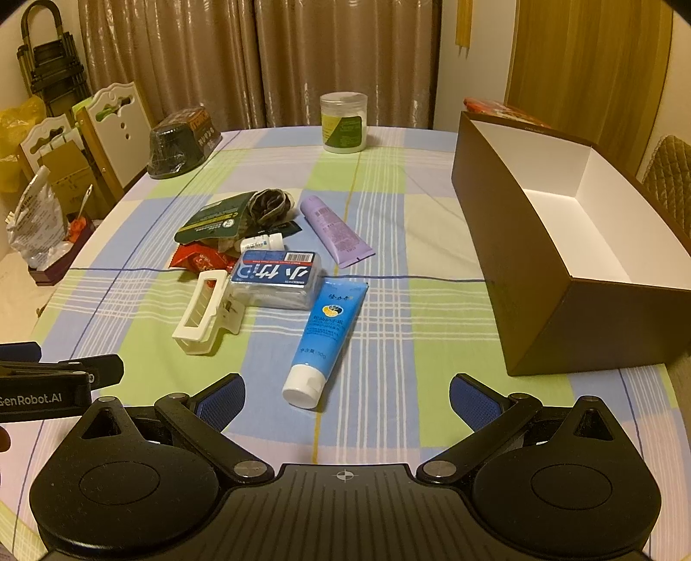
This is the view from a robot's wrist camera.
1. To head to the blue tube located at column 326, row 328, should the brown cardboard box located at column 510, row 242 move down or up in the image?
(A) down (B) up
(A) down
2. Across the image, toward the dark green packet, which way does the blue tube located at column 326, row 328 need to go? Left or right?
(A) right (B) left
(B) left
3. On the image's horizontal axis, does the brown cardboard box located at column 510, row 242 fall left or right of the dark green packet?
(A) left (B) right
(B) right
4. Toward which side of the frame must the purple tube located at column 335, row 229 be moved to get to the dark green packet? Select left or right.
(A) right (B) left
(B) left
